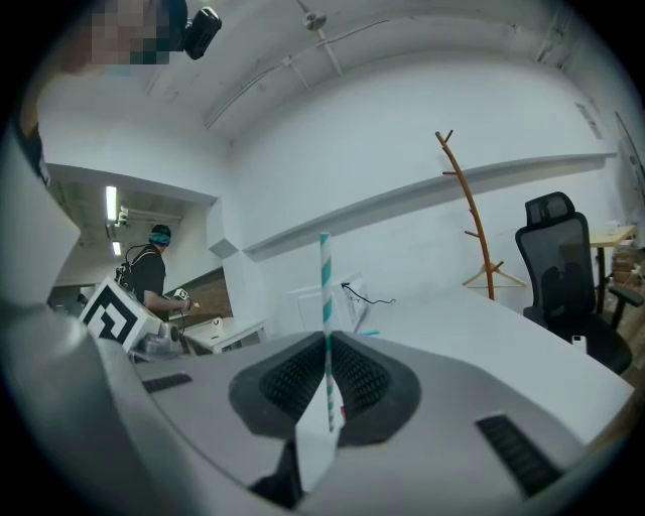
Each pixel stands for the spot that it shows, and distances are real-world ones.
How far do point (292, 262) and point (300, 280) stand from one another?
7.52 inches

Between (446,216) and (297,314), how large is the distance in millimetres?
1182

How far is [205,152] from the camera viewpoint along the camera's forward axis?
133.0cm

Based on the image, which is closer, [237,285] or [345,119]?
[345,119]

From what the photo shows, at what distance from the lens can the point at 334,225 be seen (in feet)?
4.14

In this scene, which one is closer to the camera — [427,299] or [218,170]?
[427,299]

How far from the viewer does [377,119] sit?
37.56 inches

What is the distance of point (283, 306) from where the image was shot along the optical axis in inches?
58.60

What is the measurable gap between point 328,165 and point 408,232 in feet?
2.69

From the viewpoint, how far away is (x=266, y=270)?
157.8cm

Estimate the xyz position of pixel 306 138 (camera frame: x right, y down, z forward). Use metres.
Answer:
(-0.171, -1.108, 1.208)

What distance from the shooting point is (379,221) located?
1113mm

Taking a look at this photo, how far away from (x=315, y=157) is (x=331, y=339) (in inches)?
55.41

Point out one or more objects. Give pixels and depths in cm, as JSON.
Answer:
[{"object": "straw", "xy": [326, 291], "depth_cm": 10.0}]

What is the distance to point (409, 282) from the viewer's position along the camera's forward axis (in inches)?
40.23

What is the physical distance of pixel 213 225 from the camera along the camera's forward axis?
1.50 meters

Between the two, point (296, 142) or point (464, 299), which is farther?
point (296, 142)

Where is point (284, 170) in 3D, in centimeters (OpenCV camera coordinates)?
(-38.3, -81.4, 130.2)
